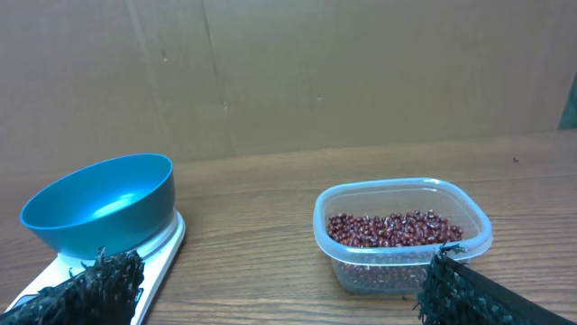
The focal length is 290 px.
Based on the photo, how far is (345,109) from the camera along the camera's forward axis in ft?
1.933

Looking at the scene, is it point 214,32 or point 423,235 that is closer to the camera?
point 423,235

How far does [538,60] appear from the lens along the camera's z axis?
52.6cm

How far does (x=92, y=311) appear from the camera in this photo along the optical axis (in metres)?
0.071

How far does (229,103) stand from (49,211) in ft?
1.141

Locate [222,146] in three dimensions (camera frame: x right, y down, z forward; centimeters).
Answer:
(-14.0, -3.2, 64.3)

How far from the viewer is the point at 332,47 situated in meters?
0.539

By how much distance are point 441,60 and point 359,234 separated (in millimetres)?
401

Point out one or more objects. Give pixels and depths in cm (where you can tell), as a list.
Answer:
- bowl (99, 203): 41.4 cm
- brown cardboard wall (361, 73): 55.7 cm
- clear tub (402, 236)

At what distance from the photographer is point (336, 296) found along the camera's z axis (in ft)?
0.973

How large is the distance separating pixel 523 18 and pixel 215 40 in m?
0.539

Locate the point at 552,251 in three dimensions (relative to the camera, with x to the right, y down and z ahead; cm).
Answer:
(28.7, 9.7, 31.4)

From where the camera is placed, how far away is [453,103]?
57.1cm

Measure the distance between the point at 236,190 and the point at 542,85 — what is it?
600 mm

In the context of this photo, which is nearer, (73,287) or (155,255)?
(73,287)

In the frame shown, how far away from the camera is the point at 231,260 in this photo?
0.361 meters

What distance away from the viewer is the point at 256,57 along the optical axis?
55.5 centimetres

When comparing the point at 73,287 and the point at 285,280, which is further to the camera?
the point at 285,280
